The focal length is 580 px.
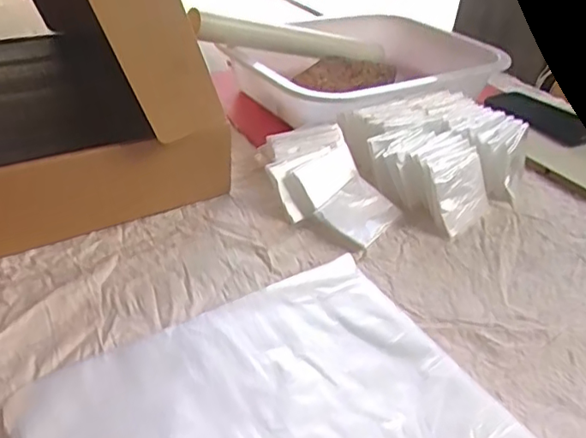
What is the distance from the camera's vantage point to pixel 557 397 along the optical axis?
45.1cm

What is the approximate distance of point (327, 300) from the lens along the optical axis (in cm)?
49.9

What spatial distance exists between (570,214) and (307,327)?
0.37 metres

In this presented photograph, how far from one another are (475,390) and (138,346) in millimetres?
256

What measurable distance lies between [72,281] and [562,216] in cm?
52.4

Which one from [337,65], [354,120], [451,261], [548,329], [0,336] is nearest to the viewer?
[0,336]

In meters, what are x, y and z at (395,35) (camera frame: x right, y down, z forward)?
(0.175, -0.315, 0.994)

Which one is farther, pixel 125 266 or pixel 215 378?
pixel 125 266

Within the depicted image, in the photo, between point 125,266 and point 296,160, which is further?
point 296,160

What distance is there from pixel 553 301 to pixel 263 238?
28.1cm

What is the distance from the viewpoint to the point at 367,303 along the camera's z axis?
0.49m

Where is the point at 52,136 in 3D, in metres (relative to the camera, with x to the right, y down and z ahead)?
(-0.220, -0.076, 0.533)

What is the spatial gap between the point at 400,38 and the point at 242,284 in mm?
638

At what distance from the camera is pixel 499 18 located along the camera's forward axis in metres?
2.04

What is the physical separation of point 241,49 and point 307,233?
37.9 cm

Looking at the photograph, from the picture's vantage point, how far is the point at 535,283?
560 millimetres

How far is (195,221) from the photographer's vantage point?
1.932 feet

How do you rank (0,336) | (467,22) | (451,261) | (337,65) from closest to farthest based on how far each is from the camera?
(0,336), (451,261), (337,65), (467,22)

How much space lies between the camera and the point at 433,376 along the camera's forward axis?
441 mm

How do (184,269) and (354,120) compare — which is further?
(354,120)

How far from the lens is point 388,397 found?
1.381 feet

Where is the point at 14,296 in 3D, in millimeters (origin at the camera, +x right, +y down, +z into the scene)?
(-233, 65, 486)

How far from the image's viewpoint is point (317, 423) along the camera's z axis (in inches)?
15.81
